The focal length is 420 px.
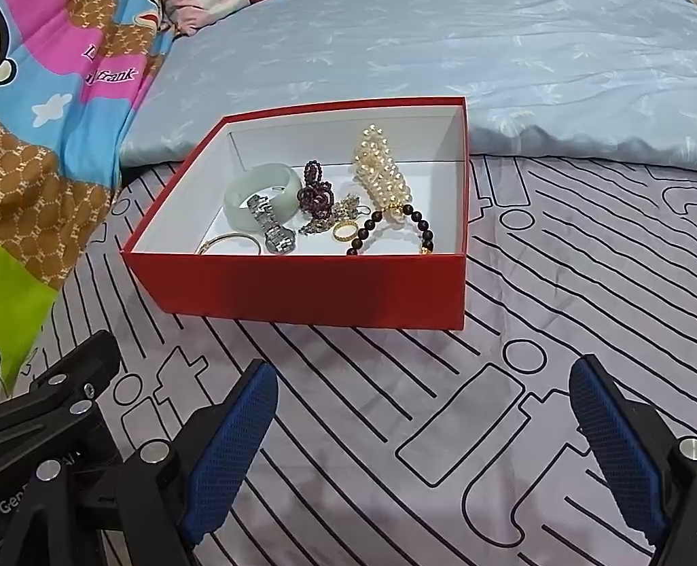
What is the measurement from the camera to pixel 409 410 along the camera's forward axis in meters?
0.224

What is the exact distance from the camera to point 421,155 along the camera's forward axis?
1.183 ft

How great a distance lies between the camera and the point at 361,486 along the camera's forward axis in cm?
20.3

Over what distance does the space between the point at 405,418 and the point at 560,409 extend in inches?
3.37

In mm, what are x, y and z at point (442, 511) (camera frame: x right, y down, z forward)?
(42, 115, 185)

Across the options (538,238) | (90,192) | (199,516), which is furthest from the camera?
(90,192)

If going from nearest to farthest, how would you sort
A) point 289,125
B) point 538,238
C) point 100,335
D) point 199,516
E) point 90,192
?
point 199,516, point 100,335, point 538,238, point 289,125, point 90,192

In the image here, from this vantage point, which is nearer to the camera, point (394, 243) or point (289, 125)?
point (394, 243)

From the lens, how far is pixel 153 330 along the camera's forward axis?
0.298m

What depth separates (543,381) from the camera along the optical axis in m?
0.214

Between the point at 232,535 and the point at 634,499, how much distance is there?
0.206m

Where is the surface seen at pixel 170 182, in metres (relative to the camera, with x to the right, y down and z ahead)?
(-0.147, -0.077, 0.314)

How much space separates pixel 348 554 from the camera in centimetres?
18.1

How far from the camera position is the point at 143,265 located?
26.3 centimetres

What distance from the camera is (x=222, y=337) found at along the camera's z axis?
0.282 metres

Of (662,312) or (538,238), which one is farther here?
(538,238)

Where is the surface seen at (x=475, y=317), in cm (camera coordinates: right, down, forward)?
(7.8, 2.2, 25.2)

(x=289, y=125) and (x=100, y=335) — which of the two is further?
(x=289, y=125)

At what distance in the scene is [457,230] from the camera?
299 millimetres

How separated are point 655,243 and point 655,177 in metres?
0.093

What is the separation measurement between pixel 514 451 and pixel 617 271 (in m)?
0.147

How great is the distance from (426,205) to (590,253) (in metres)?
0.133

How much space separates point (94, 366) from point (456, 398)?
179 millimetres
